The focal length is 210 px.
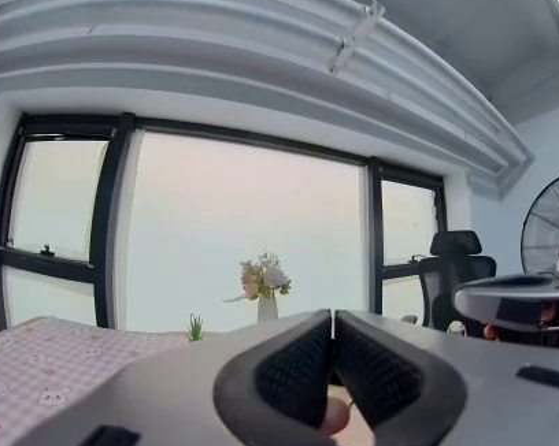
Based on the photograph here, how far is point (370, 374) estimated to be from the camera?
72 millimetres

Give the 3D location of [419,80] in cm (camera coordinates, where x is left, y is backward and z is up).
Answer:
(-76.3, -84.3, 83.5)

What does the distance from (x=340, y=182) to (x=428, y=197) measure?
986mm

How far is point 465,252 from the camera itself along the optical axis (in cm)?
100.2

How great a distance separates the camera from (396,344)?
2.49 inches

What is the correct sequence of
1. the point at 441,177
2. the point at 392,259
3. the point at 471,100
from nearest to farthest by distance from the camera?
the point at 471,100 < the point at 392,259 < the point at 441,177

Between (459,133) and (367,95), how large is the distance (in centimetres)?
94.1

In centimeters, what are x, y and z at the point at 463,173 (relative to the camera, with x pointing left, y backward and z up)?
(-167.5, -138.8, 45.6)

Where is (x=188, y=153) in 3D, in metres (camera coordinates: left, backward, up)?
(0.570, -1.237, 0.411)

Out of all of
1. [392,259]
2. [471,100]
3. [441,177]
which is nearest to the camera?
[471,100]

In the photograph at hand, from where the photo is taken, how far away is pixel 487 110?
83.4 centimetres

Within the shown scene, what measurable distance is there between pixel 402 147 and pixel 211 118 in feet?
4.09

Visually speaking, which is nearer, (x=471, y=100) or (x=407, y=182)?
(x=471, y=100)

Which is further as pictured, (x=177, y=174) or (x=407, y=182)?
(x=407, y=182)

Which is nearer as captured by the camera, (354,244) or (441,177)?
(354,244)

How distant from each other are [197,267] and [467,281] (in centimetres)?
166.5

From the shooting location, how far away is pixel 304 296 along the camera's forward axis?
51.57 inches

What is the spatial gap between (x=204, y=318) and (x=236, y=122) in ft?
3.76

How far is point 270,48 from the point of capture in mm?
821

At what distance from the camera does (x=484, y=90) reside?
1.61m

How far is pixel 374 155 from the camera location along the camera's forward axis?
140.2 centimetres

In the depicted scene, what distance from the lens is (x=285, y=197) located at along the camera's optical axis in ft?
4.41

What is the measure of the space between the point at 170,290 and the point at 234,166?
823mm
